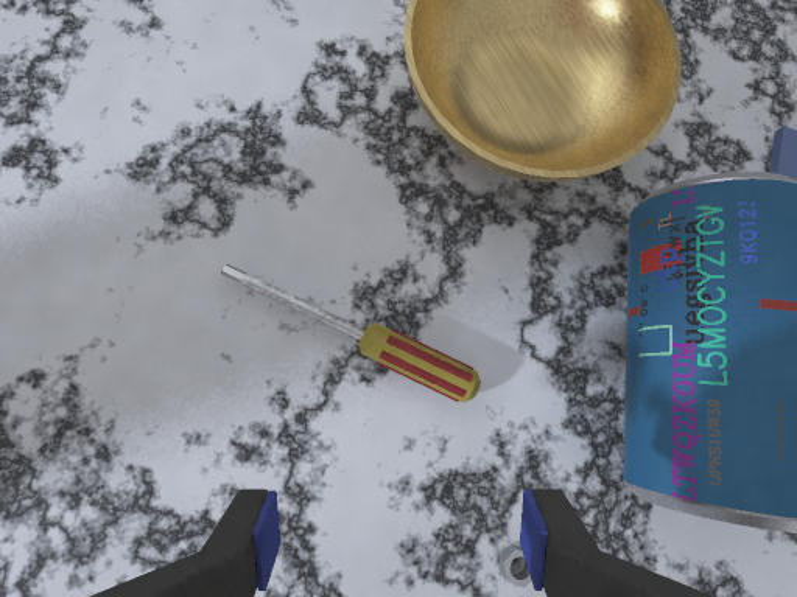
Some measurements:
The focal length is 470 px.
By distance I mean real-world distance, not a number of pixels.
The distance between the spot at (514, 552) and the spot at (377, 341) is 102 mm.
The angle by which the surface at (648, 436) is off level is 81°.
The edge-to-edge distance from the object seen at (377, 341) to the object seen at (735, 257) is 59 mm.
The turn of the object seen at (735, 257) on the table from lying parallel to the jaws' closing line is 83°.
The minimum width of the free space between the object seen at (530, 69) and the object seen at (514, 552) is 152 mm.
